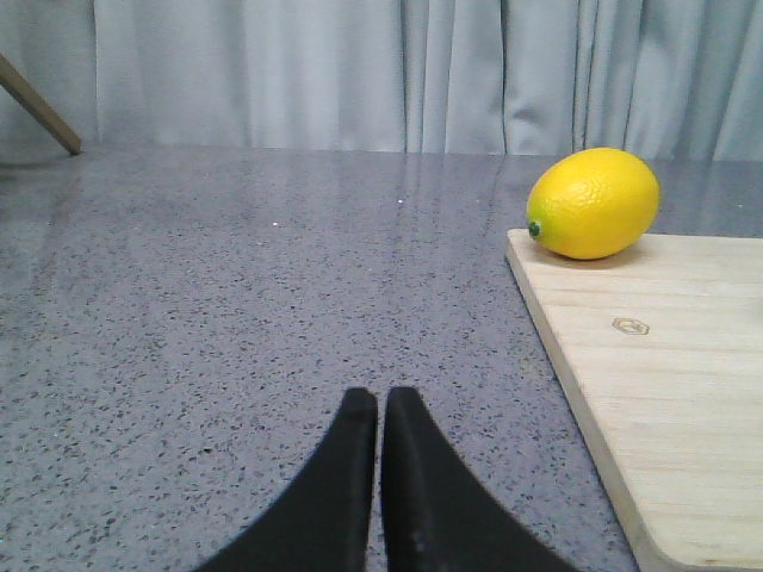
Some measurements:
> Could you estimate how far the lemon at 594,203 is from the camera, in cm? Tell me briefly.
Approximately 34.4 centimeters.
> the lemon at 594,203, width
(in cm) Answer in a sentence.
It's about 7.7 centimeters across.
